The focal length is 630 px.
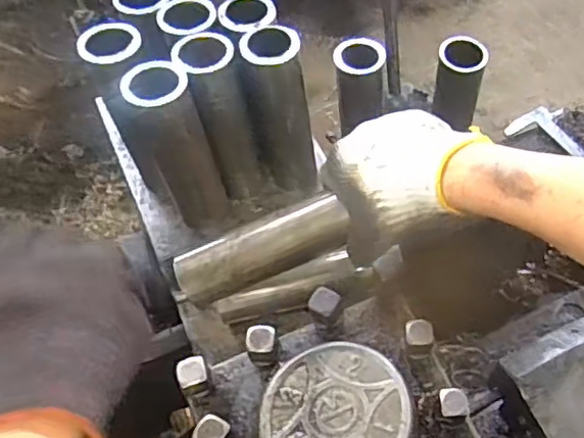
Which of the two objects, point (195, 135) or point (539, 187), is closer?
point (539, 187)

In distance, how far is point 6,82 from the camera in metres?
1.99

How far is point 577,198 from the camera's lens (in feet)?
1.09

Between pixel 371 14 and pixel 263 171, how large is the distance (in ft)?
5.72

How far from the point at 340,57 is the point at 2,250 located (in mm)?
309

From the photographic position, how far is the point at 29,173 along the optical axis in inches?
72.31

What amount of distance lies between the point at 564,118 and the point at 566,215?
1.525 ft

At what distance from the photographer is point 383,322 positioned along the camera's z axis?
0.42m

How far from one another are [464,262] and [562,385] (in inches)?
10.85

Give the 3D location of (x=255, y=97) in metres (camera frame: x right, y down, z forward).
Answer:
(-0.026, -0.099, 0.526)

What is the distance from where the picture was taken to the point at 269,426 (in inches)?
13.60

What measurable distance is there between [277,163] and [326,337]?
22.9 cm

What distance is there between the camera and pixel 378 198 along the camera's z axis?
40.6 centimetres

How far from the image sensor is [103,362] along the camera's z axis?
14.27 inches

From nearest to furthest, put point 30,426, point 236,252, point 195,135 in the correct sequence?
point 30,426 < point 236,252 < point 195,135

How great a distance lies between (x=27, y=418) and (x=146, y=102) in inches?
9.16

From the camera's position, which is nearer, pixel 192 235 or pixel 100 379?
pixel 100 379

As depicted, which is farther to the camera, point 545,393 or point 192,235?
point 192,235

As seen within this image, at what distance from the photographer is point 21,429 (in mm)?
327

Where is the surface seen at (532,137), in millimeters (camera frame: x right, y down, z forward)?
(300, -103, 742)

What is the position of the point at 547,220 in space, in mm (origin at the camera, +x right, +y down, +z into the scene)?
(149, 1, 343)

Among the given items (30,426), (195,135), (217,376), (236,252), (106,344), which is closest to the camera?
(30,426)

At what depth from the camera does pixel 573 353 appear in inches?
18.14
